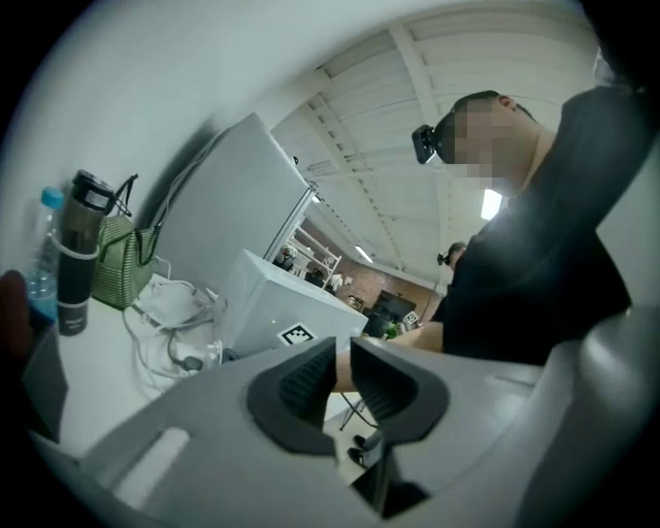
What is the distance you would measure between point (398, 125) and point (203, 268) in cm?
218.2

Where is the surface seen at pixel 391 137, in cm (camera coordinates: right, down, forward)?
(68.5, -153.6, 154.2)

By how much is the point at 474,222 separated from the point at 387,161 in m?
1.65

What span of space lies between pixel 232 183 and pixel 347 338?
0.79 m

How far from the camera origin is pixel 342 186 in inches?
116.10

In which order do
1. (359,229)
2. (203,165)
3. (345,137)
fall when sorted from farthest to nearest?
(359,229) > (345,137) > (203,165)

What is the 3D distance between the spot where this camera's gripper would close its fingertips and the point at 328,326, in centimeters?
38.3

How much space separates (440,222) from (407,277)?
2.59 m

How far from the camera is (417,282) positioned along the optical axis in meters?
4.39

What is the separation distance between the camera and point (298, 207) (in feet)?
2.80

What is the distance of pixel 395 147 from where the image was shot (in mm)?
1654

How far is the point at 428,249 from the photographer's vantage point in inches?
134.00

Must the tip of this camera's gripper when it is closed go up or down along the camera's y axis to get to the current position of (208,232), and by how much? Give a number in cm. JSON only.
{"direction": "up", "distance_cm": 18.3}

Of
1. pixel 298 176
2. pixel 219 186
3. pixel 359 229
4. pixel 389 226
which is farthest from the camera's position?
pixel 359 229

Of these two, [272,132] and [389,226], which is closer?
[272,132]

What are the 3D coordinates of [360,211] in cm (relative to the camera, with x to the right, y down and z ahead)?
(58.6, -119.5, 350.6)

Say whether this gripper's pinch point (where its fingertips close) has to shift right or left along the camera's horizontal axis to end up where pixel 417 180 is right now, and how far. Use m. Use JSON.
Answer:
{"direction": "right", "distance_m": 1.167}

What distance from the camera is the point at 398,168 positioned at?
1.75 metres

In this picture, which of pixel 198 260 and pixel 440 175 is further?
pixel 440 175

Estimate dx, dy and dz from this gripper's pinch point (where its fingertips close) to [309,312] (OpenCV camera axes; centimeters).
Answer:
(-7.6, 8.0, 29.3)

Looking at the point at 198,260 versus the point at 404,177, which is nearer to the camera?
the point at 198,260

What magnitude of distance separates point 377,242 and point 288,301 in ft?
14.31

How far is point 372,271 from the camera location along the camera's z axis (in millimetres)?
4814

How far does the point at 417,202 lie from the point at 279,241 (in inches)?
95.41

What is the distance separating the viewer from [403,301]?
4.24m

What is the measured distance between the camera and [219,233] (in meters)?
0.58

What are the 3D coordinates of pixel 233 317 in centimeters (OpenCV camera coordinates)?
(-24.4, 13.0, 32.5)
